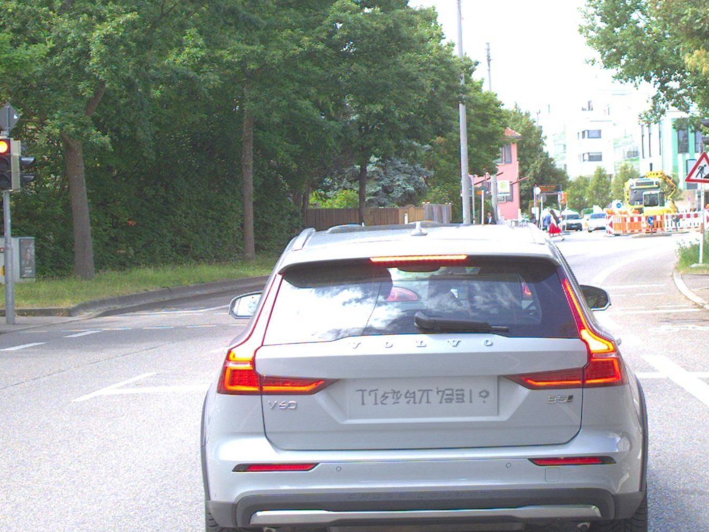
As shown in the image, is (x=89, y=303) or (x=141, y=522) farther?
(x=89, y=303)

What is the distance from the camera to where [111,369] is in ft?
67.8

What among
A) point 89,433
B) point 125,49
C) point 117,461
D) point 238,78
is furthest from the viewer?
point 238,78

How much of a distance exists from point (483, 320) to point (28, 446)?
17.8 ft

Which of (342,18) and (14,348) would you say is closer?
(14,348)

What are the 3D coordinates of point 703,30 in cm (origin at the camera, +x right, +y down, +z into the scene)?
(494, -330, 2549)

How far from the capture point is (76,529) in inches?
370

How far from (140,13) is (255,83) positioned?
51.9 feet

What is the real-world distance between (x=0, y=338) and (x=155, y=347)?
4982 millimetres

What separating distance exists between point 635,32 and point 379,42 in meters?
10.4

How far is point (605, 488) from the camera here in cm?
682

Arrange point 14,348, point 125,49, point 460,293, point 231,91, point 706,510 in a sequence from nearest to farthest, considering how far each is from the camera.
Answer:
1. point 460,293
2. point 706,510
3. point 14,348
4. point 125,49
5. point 231,91

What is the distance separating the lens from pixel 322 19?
4911 centimetres

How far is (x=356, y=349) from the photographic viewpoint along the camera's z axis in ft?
22.7

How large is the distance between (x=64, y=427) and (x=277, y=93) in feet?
115

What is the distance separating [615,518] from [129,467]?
5.46 meters

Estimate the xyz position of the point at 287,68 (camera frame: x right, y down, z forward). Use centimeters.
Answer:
(-190, -553, 5091)

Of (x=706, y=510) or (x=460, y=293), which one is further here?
(x=706, y=510)

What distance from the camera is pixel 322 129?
59534 mm

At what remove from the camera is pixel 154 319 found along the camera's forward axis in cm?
3184

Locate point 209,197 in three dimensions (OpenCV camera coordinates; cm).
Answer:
(-456, -214, 5665)

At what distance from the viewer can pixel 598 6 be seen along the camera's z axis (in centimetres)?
4405

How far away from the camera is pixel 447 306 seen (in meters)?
8.65
